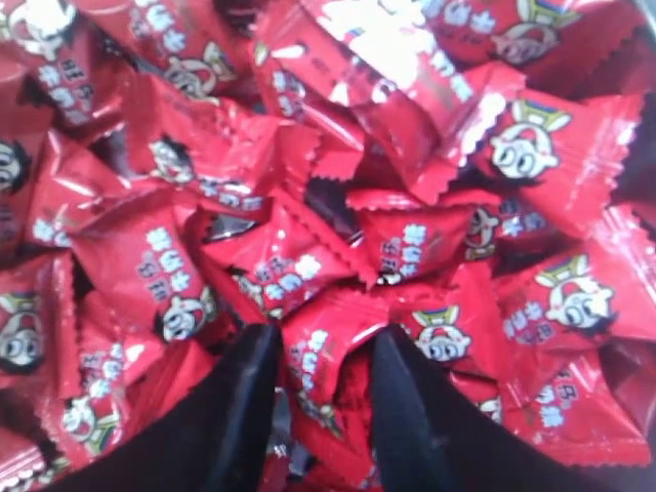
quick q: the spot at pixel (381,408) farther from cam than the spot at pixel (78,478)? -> Yep
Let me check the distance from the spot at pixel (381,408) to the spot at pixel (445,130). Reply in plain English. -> The distance separating the spot at pixel (381,408) and the spot at pixel (445,130) is roughly 5.7 cm.
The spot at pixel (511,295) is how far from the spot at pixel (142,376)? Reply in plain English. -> A string stretched from the spot at pixel (142,376) to the spot at pixel (511,295) would measure 8.1 cm.
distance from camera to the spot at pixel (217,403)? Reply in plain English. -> In camera coordinates, the spot at pixel (217,403) has a depth of 8.1 cm.
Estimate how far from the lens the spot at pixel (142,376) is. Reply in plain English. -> The spot at pixel (142,376) has a depth from the camera of 10.7 cm.
